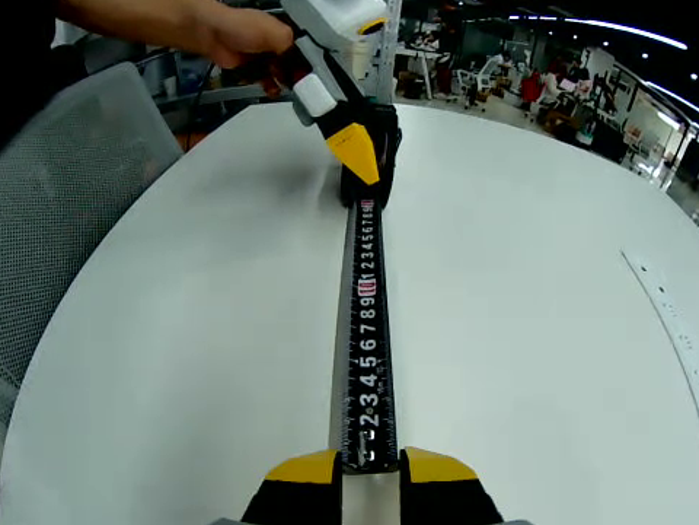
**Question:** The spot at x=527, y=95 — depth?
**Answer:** 376.9 cm

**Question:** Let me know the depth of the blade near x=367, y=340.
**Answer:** 15.1 cm

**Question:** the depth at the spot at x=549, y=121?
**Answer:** 339.5 cm

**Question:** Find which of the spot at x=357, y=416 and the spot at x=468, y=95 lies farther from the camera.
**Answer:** the spot at x=468, y=95

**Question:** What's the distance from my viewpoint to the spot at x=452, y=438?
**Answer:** 12.9 cm

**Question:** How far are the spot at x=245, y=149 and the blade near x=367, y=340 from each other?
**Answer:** 35.0 cm

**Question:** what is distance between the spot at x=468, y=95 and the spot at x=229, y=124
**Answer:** 424.3 cm

